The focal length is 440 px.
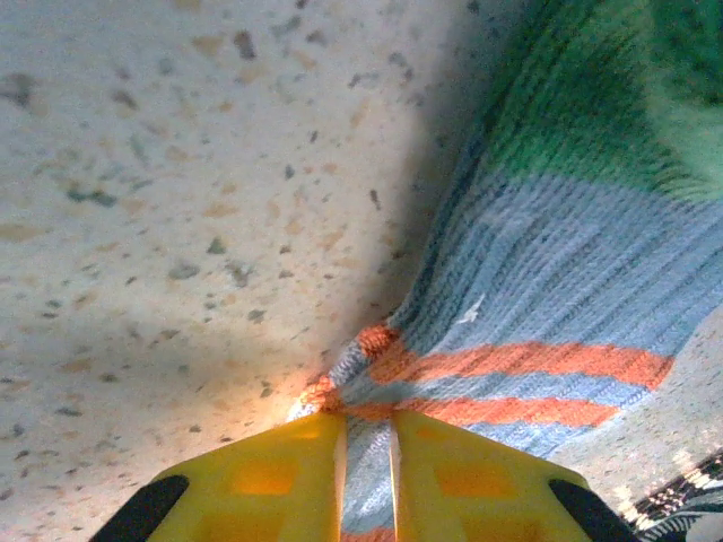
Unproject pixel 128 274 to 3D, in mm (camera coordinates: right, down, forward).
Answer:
(-33, 1, 61)

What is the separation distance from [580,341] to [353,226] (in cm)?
6.4

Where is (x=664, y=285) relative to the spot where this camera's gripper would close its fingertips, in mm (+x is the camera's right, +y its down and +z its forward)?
(66, -31, 4)

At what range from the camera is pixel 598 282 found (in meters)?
0.09

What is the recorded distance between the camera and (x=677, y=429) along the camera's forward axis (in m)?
0.19

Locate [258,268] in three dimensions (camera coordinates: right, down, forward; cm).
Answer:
(-1.6, 0.0, 6.7)

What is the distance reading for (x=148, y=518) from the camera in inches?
2.13

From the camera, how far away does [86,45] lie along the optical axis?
0.04m

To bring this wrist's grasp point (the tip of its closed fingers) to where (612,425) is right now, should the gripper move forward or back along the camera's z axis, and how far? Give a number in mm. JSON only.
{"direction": "forward", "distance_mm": 66}

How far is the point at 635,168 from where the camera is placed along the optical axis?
0.237 feet

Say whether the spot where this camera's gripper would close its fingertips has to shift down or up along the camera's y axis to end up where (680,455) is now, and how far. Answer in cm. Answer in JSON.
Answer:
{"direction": "down", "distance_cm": 5.9}

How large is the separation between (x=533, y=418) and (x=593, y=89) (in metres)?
0.09

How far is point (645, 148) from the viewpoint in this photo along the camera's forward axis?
0.07 m

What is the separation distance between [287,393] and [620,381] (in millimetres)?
88

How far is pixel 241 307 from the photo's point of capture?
0.07m

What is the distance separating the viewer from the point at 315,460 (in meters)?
0.07

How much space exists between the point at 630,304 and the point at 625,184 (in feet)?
0.12

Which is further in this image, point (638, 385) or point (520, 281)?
point (638, 385)

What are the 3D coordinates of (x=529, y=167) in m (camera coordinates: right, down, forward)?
(0.025, -0.015, 0.066)

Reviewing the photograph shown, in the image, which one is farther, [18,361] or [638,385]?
[638,385]

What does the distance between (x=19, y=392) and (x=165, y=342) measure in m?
0.02

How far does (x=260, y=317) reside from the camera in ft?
0.24

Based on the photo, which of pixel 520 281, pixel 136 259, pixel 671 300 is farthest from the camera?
pixel 671 300

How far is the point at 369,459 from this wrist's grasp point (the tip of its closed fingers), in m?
0.01

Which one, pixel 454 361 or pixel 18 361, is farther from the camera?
pixel 454 361

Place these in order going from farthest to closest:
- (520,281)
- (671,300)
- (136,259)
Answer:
(671,300) → (520,281) → (136,259)

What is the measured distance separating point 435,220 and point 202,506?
0.172ft
